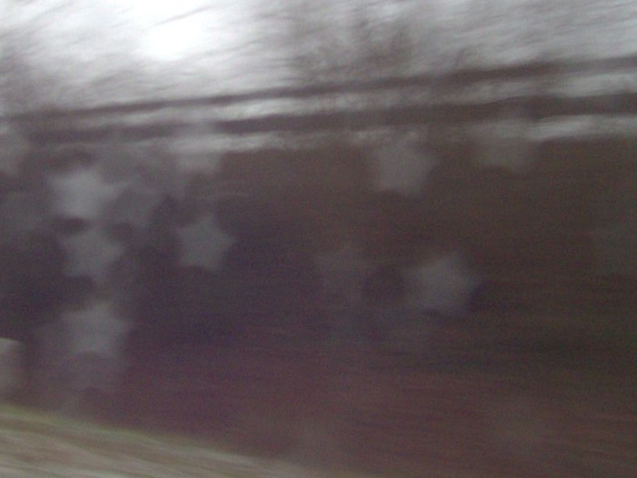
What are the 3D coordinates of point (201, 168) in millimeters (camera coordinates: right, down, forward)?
(-1539, -894, 11236)

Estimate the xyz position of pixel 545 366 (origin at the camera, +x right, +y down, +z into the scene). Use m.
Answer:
(1.96, 1.09, 8.24)

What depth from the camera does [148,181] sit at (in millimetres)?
10904

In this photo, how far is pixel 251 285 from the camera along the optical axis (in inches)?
410

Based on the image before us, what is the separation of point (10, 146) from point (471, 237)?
753cm

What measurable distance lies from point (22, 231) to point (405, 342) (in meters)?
5.38

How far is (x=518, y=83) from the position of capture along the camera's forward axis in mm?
7944

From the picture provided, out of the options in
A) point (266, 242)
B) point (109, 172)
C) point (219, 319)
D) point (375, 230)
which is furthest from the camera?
point (266, 242)

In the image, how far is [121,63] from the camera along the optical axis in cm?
1168

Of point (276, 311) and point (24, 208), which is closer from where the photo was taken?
point (276, 311)

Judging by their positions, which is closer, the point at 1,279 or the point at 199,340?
the point at 199,340

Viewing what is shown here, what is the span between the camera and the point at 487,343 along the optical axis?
8.62 meters

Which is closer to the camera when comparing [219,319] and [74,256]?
[219,319]

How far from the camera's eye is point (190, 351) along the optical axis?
32.9 feet

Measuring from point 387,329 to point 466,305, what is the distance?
82 cm

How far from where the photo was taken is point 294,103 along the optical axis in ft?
37.4

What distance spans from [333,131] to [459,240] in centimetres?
168

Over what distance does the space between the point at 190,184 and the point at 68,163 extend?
1.67 m

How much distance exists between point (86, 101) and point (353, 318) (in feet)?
14.2

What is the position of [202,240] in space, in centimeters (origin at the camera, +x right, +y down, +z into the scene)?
(-141, 2, 1045)

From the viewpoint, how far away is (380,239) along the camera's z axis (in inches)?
353

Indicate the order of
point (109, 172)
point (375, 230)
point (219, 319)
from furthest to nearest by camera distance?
point (109, 172), point (219, 319), point (375, 230)

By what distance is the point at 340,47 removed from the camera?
8404mm
